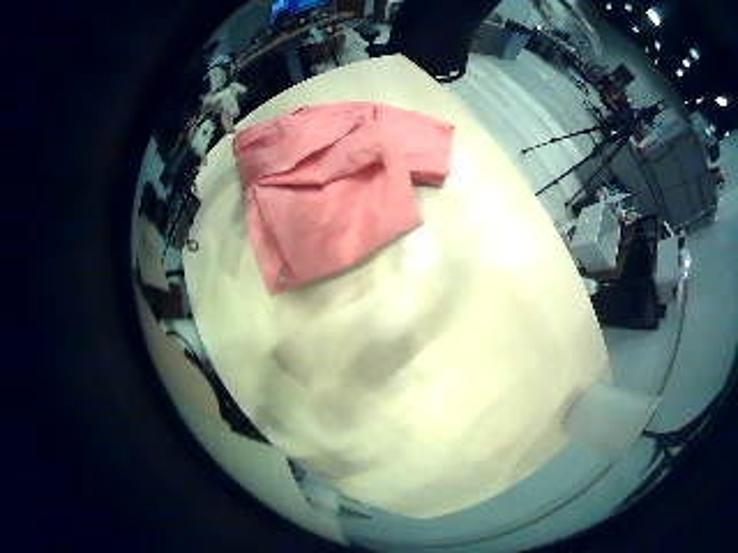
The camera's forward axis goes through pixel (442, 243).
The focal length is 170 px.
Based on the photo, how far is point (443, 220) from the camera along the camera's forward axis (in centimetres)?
25.9

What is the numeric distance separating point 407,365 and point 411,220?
7.82 inches

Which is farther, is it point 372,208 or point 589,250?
point 589,250

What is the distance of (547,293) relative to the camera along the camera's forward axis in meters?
0.278

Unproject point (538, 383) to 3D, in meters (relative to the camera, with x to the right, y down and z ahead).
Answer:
(0.179, 0.263, 0.239)

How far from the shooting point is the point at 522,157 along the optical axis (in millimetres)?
1369

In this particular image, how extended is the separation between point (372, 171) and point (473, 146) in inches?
8.21

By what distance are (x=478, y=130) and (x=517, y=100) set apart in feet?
7.017

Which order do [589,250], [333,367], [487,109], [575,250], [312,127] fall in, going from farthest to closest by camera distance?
[487,109] > [575,250] > [589,250] > [333,367] > [312,127]

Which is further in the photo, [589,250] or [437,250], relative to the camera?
[589,250]

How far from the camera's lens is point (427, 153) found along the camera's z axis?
254 mm

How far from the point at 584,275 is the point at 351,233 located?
143.7 centimetres

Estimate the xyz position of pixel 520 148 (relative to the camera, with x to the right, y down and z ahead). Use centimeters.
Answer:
(71.1, -87.5, 139.0)

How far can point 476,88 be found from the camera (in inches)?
58.23

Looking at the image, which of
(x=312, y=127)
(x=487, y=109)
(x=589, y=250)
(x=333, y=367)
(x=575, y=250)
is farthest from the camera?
(x=487, y=109)

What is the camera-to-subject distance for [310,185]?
16.7 centimetres

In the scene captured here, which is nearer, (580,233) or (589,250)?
(589,250)

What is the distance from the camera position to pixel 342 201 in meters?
0.186

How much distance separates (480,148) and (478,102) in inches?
66.38

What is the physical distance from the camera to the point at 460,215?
267mm

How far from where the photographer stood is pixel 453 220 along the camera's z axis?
10.36 inches

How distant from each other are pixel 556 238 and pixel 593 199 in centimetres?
146.9

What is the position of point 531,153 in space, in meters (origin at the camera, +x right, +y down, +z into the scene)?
(0.842, -0.857, 1.415)
